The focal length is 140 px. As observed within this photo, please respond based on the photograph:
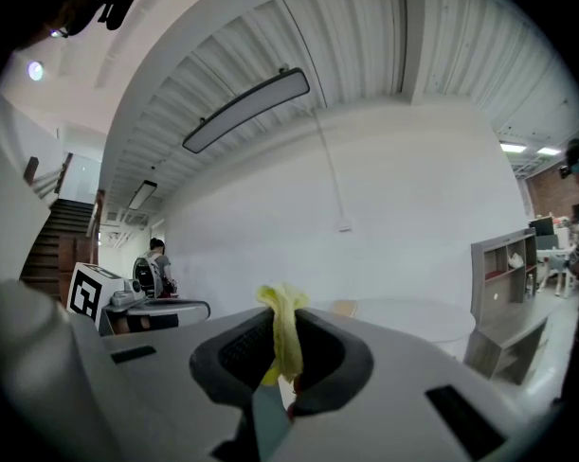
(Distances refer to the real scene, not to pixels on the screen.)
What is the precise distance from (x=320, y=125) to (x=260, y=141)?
0.682 meters

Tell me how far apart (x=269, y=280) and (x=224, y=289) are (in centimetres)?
61.0

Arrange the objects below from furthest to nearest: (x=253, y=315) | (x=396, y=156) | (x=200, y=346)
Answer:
(x=396, y=156) > (x=253, y=315) > (x=200, y=346)

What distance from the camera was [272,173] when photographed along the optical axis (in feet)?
4.356

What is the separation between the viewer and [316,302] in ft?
3.427

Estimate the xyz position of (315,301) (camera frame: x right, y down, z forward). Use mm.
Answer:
(204, 558, 1050)

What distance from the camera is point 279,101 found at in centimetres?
82.5

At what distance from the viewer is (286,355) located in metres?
0.084

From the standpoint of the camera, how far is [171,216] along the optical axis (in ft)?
6.763

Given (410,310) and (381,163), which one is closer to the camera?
(410,310)

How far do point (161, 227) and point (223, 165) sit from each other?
6.253 ft

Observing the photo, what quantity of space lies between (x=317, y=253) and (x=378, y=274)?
474mm

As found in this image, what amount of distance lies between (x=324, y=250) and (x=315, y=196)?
0.444 metres

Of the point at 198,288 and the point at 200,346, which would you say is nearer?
the point at 200,346

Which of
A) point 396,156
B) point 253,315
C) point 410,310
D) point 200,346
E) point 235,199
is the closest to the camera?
point 200,346

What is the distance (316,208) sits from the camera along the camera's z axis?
44.50 inches

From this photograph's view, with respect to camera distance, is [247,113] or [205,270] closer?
[247,113]

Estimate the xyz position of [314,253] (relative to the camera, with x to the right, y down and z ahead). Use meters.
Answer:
(0.194, 0.175, 1.103)

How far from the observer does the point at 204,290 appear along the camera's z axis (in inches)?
61.17

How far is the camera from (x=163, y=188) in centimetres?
203.9

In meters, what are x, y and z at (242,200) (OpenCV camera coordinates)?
(-0.496, -0.325, 1.438)

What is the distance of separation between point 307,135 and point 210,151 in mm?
1242

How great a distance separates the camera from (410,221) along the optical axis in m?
0.846
